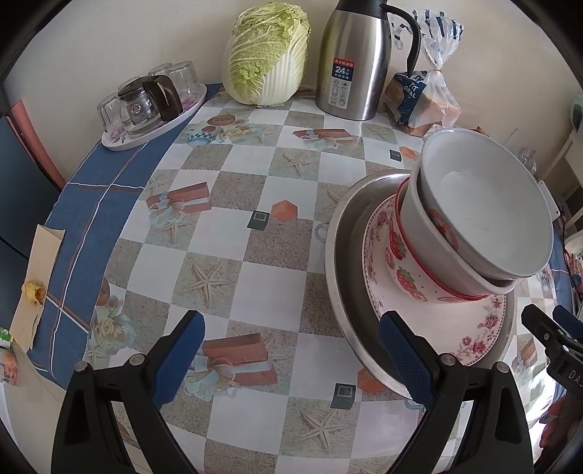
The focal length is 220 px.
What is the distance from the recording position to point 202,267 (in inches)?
8.69

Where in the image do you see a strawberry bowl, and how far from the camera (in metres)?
(401, 270), 0.148 metres

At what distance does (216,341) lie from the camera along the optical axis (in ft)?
0.619

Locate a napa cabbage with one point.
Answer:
(270, 55)

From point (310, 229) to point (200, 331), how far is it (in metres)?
0.171

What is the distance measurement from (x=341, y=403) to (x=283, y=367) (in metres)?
0.064

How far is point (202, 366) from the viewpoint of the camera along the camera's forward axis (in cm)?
17.7

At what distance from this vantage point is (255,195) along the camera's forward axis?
26.2 cm

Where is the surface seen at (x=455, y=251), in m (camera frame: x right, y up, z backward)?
(0.085, -0.001, -0.093)

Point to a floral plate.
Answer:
(474, 328)

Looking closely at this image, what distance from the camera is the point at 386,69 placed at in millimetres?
269

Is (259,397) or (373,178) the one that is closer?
(259,397)

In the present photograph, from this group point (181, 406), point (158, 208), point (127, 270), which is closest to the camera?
point (181, 406)

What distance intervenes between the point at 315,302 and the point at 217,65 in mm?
564

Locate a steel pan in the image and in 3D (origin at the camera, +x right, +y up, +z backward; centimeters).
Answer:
[339, 255], at (3.7, -0.4, -16.8)

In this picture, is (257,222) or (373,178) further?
(257,222)

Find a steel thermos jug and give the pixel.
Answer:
(357, 58)

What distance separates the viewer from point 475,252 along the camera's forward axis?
0.080 metres

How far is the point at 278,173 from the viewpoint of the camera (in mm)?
280

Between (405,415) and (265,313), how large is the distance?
0.179 m

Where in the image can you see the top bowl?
(488, 215)

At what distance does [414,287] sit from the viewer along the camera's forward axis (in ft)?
0.466

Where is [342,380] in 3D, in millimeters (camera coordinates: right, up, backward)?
(47, -118, -175)
